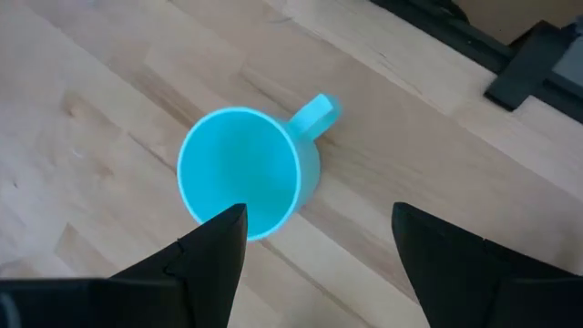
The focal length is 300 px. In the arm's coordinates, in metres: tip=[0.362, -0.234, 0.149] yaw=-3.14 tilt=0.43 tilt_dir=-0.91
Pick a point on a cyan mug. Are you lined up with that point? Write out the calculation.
Cyan mug: pixel (250, 158)
Going straight down, the gripper lands at: (353, 186)
Error right in the picture ≈ -0.087 m
Error up in the picture ≈ 0.024 m
Picture right, in the arm's axes = (cos(yaw), sin(yaw)) = (cos(-3.14), sin(-3.14)) = (-1.000, -0.002)
Picture up, in the arm's axes = (-sin(yaw), cos(yaw)) = (0.002, -1.000)
Move = error right × picture right + error up × picture up = -0.087 × (-1.000, -0.002) + 0.024 × (0.002, -1.000) = (0.087, -0.024) m
Target = tip + move = (0.362, -0.234) + (0.087, -0.024) = (0.449, -0.258) m
Length of the move = √(0.087² + (-0.024)²) = 0.090 m
Lined up (within 0.02 m)? 0.090 ≥ 0.02, so no
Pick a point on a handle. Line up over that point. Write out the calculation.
Handle: pixel (314, 118)
Going straight down, the gripper lands at: (353, 186)
Error right in the picture ≈ -0.017 m
Error up in the picture ≈ 0.048 m
Picture right, in the arm's axes = (cos(yaw), sin(yaw)) = (cos(-3.14), sin(-3.14)) = (-1.000, -0.002)
Picture up, in the arm's axes = (-sin(yaw), cos(yaw)) = (0.002, -1.000)
Move = error right × picture right + error up × picture up = -0.017 × (-1.000, -0.002) + 0.048 × (0.002, -1.000) = (0.017, -0.048) m
Target = tip + move = (0.362, -0.234) + (0.017, -0.048) = (0.379, -0.282) m
Length of the move = √(0.017² + (-0.048)²) = 0.051 m
Lined up to begin with (within 0.02 m)? 0.051 ≥ 0.02, so no
